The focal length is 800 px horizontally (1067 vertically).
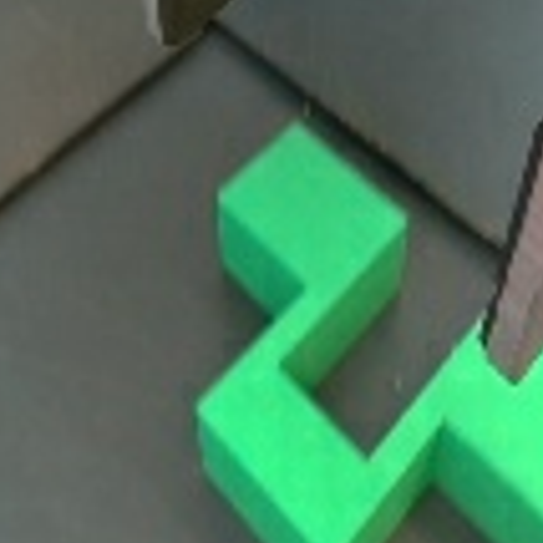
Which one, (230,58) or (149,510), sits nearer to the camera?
(149,510)

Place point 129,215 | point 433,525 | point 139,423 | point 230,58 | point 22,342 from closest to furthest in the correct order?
1. point 433,525
2. point 139,423
3. point 22,342
4. point 129,215
5. point 230,58

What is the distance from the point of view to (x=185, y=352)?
31.0 cm

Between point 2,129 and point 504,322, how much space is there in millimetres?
270

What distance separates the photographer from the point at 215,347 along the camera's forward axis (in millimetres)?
312

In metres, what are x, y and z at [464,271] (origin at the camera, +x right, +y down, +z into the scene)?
(0.080, 0.000, 0.329)

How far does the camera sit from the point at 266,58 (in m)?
0.391

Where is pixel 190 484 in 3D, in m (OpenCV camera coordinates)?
(-0.029, 0.057, 0.282)

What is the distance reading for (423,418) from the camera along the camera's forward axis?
0.848 feet

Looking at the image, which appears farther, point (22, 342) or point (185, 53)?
point (185, 53)

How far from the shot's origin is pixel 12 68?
13.78 inches

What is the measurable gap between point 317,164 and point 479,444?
110 mm

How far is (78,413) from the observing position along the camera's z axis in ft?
0.976

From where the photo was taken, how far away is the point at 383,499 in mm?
247

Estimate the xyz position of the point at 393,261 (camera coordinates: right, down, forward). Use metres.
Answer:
(0.048, -0.003, 0.310)

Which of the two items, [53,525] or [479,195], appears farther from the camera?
[479,195]

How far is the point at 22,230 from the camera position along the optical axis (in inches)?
13.59

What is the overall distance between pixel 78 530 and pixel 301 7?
20.9 centimetres

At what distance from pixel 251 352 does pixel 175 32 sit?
116mm

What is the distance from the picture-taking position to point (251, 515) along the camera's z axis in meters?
0.265

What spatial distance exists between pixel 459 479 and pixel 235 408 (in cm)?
7.8

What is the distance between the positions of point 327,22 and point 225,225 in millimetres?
103

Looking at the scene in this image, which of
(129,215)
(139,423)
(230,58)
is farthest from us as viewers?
(230,58)
